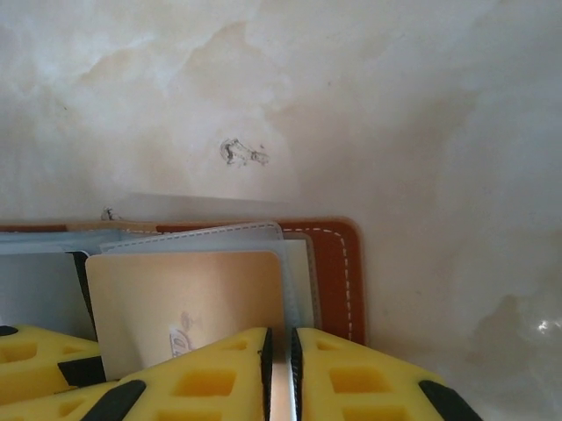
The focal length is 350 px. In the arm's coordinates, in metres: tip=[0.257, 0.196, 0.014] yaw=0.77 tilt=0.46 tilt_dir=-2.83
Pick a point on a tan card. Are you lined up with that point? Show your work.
Tan card: pixel (162, 304)
Spot straight below the gripper: (283, 344)
Error right in the image ≈ -0.033 m
Error up in the image ≈ 0.009 m
Image right, in the arm's axes = (cos(yaw), sin(yaw)) = (cos(0.77), sin(0.77)) = (0.718, 0.696)
Image up, in the arm's axes = (-sin(yaw), cos(yaw)) = (-0.696, 0.718)
Move = error right * image right + error up * image up = -0.033 * (0.718, 0.696) + 0.009 * (-0.696, 0.718) = (-0.030, -0.017) m
New position = tip + move = (0.257, 0.196) + (-0.030, -0.017) = (0.227, 0.179) m
Length of the move = sqrt((-0.030)^2 + (-0.017)^2) = 0.034 m
Lined up (within 0.02 m)? 0.034 >= 0.02, so no
